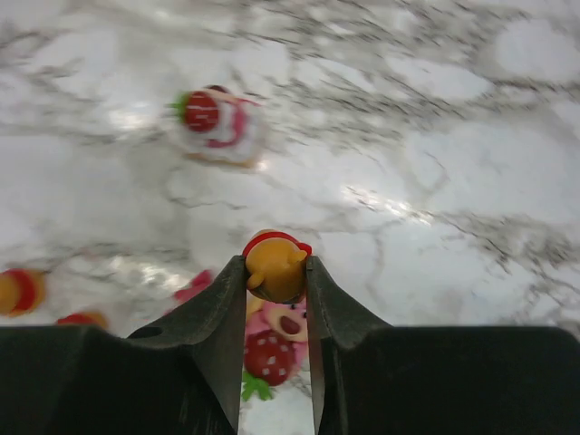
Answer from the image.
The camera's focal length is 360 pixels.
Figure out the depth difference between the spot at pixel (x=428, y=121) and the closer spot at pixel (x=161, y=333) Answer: Depth-wise, the spot at pixel (x=428, y=121) exceeds the spot at pixel (x=161, y=333) by 175 mm.
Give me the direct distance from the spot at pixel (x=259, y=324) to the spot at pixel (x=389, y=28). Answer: Going straight from the spot at pixel (x=259, y=324) to the spot at pixel (x=389, y=28) covers 218 mm.
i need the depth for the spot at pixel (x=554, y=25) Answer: The photo places the spot at pixel (x=554, y=25) at a depth of 250 mm.
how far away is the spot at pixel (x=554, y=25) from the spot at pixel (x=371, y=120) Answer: Between the spot at pixel (x=371, y=120) and the spot at pixel (x=554, y=25), the distance is 148 mm.
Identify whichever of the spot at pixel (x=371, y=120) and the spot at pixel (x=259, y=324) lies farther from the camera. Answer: Seen from the camera, of the spot at pixel (x=371, y=120) and the spot at pixel (x=259, y=324) the further one is the spot at pixel (x=371, y=120).
